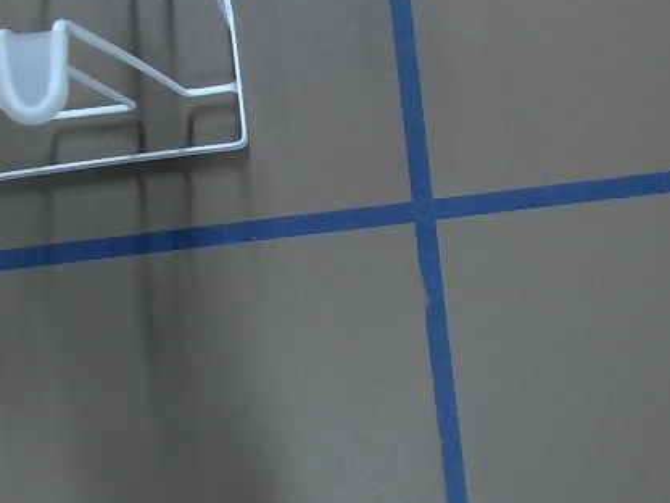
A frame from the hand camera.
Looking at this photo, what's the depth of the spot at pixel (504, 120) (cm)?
35.6 cm

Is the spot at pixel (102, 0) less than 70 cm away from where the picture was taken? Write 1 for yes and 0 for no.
1

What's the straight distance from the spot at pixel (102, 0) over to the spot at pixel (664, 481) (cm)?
35.0 cm

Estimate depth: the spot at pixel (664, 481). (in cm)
36.7 cm

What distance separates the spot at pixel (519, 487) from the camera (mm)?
365 mm

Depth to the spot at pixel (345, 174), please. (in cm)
35.5 cm

